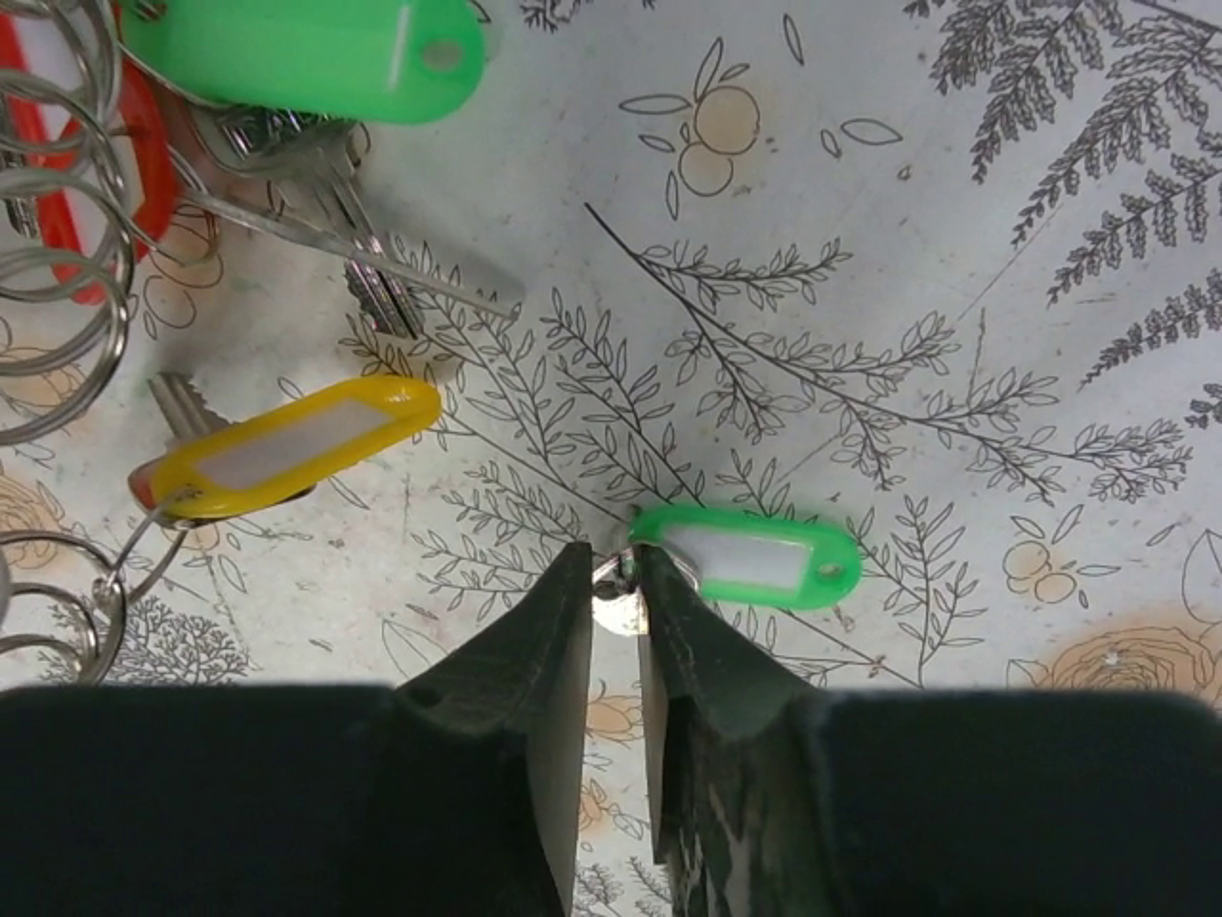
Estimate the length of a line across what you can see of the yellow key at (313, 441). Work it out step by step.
Physical size ~ 4.7 cm
Opposite edges: (154, 503), (437, 393)
Apparent size = sqrt((437 - 154)**2 + (503 - 393)**2) = 304 px
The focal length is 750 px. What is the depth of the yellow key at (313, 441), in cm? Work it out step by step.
Distance from the camera = focal length * physical size / apparent size = 750 * 4.7 / 304 = 11.6 cm
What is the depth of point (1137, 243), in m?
0.12
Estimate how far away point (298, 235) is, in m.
0.12
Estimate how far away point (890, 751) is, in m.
0.03
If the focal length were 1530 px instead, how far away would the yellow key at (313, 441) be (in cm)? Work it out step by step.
Distance from the camera = focal length * physical size / apparent size = 1530 * 4.7 / 304 = 23.7 cm
